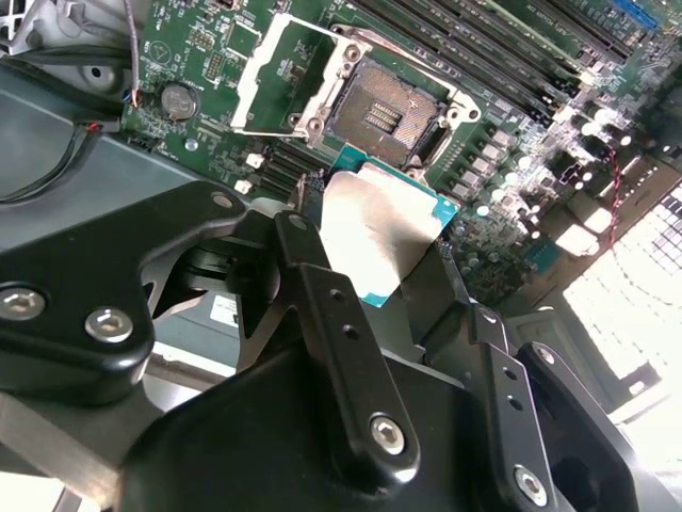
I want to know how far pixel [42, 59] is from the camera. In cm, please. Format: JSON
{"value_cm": 25.4}
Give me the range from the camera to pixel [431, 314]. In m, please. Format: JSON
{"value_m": 0.136}
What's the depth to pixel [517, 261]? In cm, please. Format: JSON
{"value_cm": 32.1}
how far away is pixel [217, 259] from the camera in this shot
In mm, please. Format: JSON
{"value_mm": 105}
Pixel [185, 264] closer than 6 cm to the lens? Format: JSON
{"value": false}
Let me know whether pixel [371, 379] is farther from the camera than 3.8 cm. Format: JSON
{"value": true}
